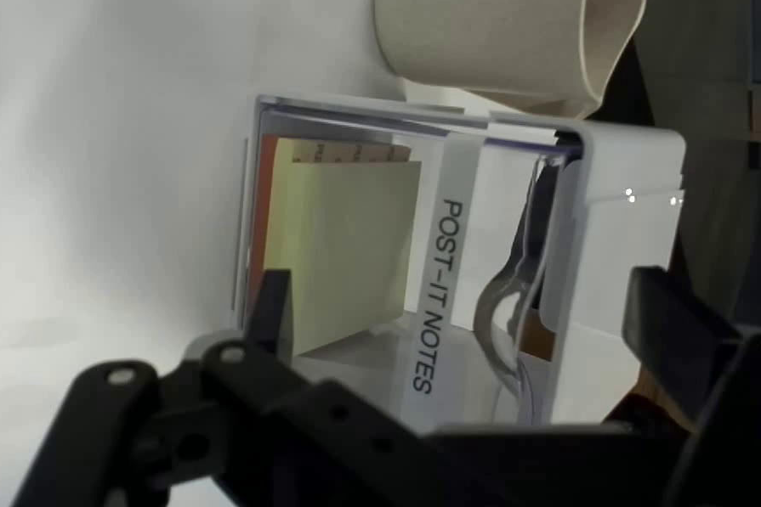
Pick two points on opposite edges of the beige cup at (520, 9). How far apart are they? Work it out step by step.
Actual size ~ 12.3 cm
Opposite edges: (374, 9), (643, 9)
Size in the image = 643 - 374 = 269 px
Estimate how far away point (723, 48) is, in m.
4.29
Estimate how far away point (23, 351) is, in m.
0.20
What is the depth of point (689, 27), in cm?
354.7
